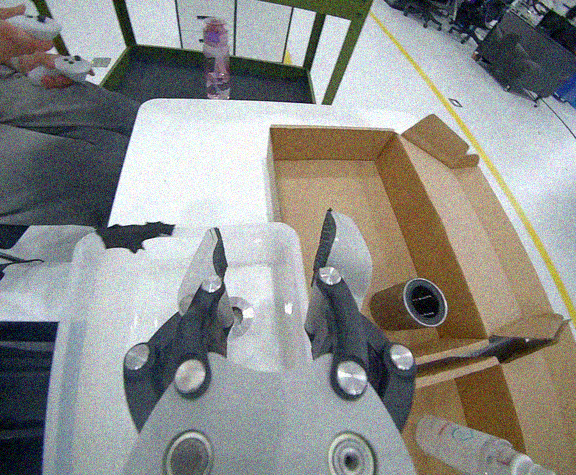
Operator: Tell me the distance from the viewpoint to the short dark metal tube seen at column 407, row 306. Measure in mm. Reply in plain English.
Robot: Approximately 216 millimeters.
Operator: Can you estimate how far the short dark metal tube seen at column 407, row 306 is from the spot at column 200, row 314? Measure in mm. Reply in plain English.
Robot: The distance is about 219 millimeters.
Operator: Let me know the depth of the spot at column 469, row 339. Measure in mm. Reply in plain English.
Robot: It's about 229 millimeters away.
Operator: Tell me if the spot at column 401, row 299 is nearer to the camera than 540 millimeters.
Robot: yes
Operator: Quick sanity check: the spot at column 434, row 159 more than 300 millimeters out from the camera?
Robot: yes
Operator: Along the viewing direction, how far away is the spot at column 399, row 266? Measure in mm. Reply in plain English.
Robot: Maybe 312 millimeters.
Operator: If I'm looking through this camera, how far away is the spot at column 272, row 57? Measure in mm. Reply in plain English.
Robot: Depth: 1598 millimeters.
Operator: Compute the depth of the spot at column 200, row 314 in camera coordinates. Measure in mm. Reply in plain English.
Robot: About 76 millimeters.
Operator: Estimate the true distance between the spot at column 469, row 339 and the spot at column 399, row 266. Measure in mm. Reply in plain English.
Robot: About 117 millimeters.
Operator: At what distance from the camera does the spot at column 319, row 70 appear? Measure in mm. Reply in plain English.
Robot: 1708 millimeters, roughly.
